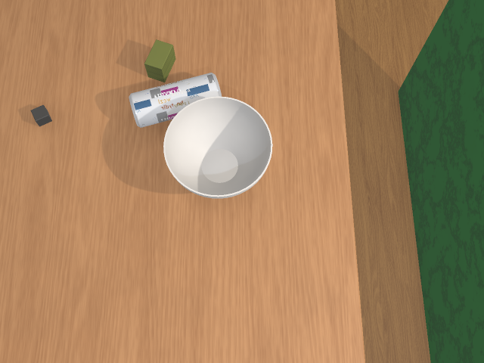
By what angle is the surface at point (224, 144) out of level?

approximately 45 degrees

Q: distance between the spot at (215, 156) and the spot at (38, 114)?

approximately 0.276 m

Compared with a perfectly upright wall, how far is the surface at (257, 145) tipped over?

approximately 32 degrees

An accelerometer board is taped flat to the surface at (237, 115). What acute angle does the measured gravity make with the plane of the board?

approximately 24 degrees

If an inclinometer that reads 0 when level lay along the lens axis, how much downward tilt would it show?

approximately 70 degrees

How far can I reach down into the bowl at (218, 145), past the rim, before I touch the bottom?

approximately 0.078 m

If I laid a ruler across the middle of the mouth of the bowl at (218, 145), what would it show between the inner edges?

approximately 0.145 m

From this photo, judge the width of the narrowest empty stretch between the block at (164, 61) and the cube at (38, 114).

approximately 0.164 m

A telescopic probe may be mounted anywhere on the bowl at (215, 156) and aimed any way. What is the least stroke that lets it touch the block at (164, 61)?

approximately 0.099 m

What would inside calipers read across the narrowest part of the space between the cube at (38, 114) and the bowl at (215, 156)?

approximately 0.204 m

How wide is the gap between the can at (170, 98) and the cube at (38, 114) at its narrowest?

approximately 0.126 m

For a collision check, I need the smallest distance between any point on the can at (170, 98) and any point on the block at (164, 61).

approximately 0.023 m

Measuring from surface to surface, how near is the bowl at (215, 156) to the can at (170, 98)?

approximately 0.026 m

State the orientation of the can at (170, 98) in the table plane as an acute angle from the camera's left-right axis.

approximately 17 degrees

